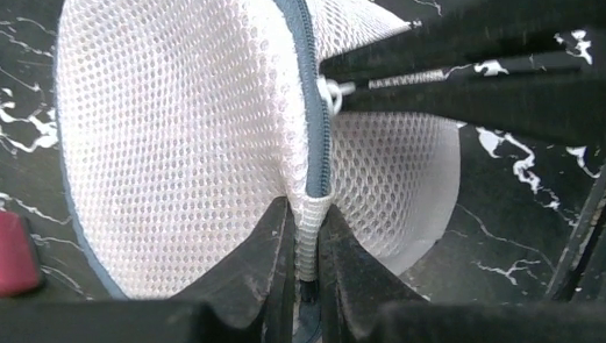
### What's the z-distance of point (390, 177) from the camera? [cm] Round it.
approx. 16 cm

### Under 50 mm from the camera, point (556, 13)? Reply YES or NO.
NO

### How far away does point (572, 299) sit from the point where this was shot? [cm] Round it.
approx. 32 cm

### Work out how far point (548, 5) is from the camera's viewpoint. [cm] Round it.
approx. 9 cm

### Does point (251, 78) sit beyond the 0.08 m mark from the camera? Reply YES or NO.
YES

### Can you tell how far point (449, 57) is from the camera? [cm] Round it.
approx. 11 cm

